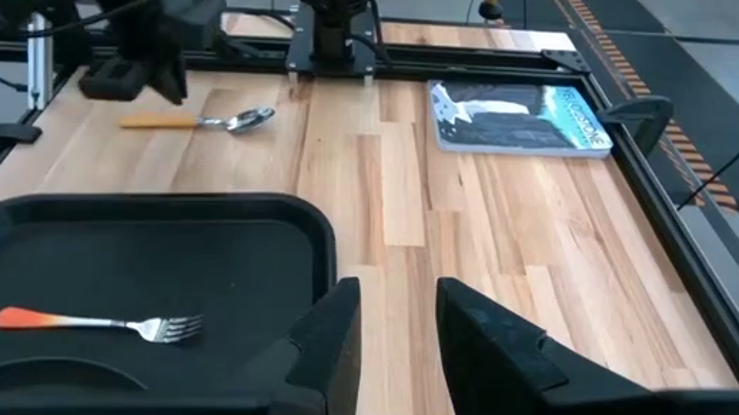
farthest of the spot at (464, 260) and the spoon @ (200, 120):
the spoon @ (200, 120)
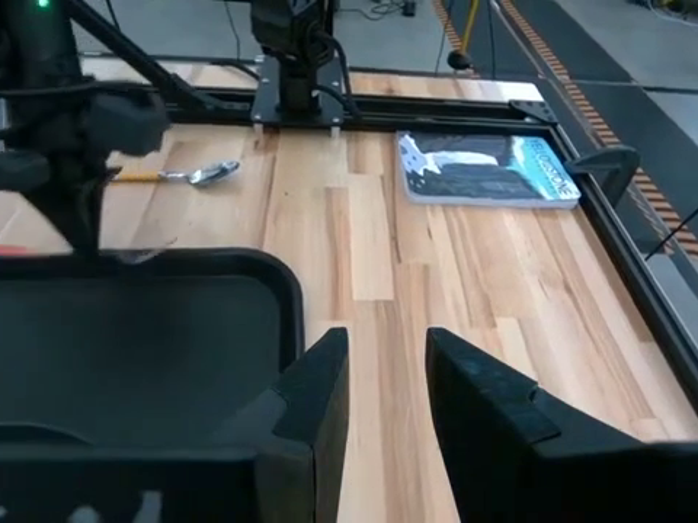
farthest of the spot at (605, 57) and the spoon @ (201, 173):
the spot at (605, 57)
